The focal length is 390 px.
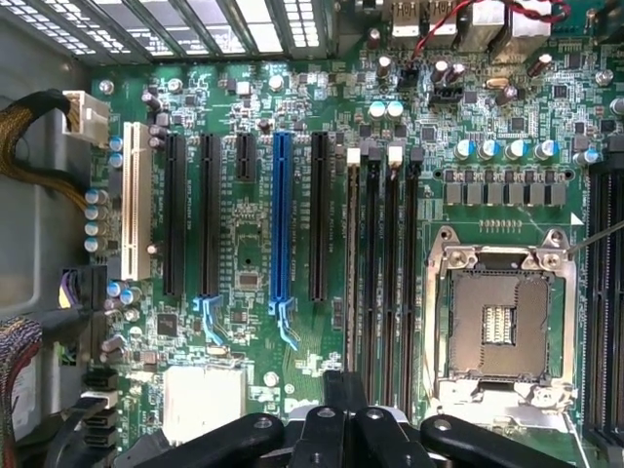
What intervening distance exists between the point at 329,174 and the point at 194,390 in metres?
0.140

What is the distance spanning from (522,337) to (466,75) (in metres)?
0.143

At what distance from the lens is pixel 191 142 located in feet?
0.718

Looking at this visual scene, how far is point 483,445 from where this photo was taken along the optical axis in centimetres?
8.3

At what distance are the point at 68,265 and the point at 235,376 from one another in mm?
114

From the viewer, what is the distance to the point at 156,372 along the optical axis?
223mm

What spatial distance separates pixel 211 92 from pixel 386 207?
11.9 centimetres

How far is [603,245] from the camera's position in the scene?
194 mm

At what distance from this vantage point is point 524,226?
201mm

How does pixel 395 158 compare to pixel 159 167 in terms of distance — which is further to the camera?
pixel 159 167

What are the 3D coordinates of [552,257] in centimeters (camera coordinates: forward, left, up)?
(19.5, -12.4, -1.0)

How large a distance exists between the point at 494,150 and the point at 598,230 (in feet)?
0.218

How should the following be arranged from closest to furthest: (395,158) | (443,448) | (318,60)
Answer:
(443,448), (395,158), (318,60)

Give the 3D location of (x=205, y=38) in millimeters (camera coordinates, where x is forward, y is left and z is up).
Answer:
(194, 54, 102)

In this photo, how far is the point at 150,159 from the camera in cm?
21.7

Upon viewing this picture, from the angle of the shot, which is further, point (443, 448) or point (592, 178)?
point (592, 178)

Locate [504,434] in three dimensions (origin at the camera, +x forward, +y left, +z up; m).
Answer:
(0.205, -0.104, -0.106)

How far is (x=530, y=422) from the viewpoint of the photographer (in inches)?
7.44

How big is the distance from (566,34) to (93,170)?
10.67 inches

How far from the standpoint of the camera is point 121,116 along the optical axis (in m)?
0.222

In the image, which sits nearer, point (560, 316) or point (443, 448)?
point (443, 448)

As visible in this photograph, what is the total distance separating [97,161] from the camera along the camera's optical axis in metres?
0.224

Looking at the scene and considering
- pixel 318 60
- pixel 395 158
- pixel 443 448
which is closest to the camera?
pixel 443 448
